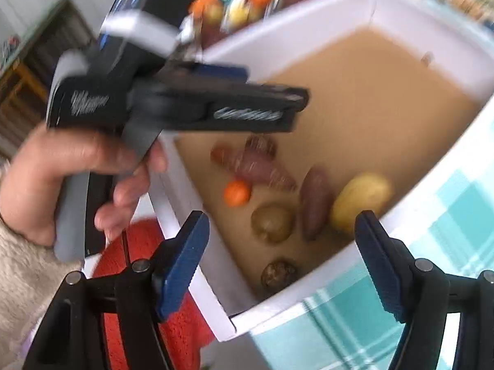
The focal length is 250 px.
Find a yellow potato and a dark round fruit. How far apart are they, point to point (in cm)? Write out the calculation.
Yellow potato: at (363, 201), depth ≈ 22.8 cm
Dark round fruit: at (279, 273), depth ≈ 24.1 cm
Offset across the image ≈ 11.2 cm
Depth offset = 24.1 − 22.8 = 1.3 cm
Total distance = √(offset across the image² + depth offset²) = √(11.2² + 1.3²) = 11.3 cm
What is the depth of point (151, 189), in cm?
23.0
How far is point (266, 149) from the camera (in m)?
0.332
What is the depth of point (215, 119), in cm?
11.4
